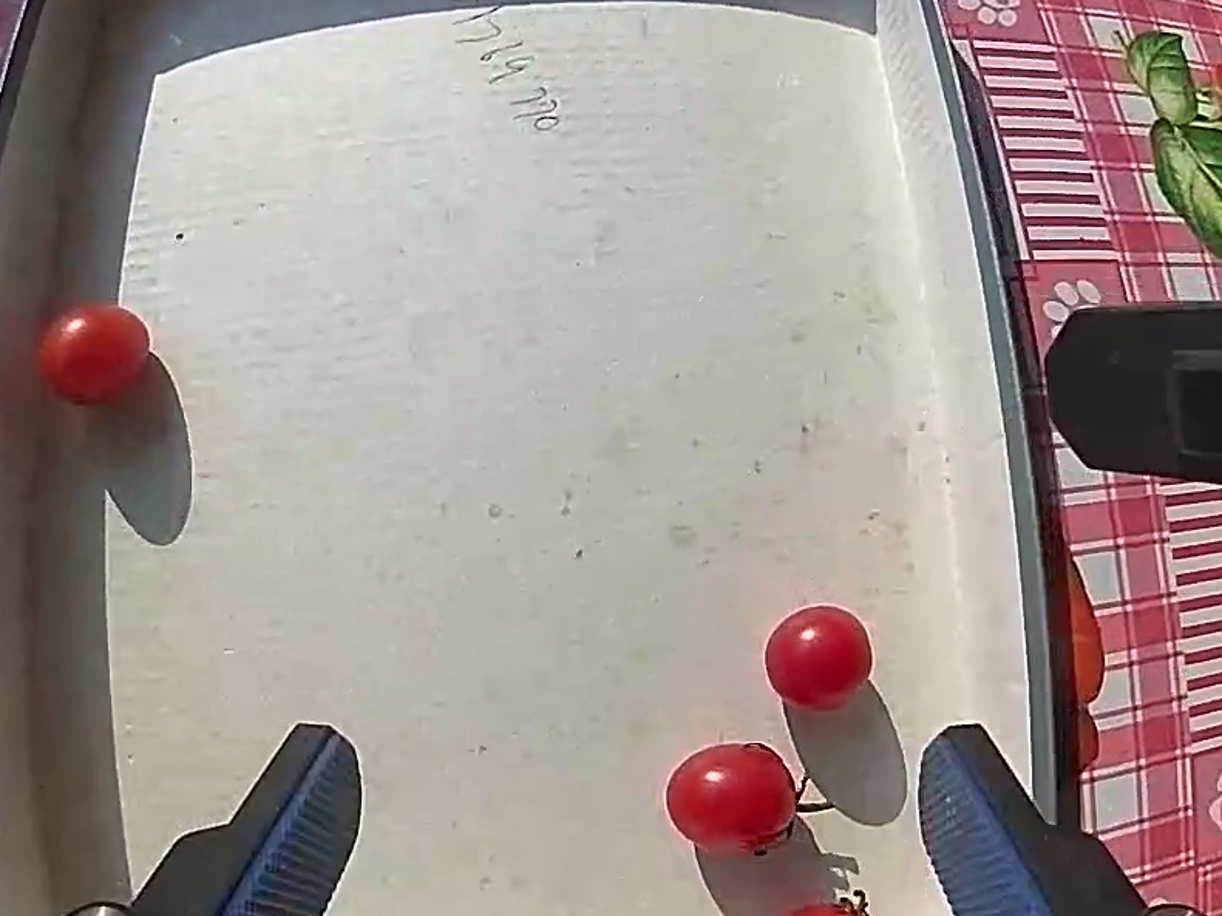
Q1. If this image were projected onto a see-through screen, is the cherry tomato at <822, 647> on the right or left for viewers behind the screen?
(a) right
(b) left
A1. (b) left

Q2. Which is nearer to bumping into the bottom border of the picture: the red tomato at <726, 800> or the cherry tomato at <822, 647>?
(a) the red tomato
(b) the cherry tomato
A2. (a) the red tomato

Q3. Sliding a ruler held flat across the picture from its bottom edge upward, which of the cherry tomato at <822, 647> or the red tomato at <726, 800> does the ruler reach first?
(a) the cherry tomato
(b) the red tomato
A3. (b) the red tomato

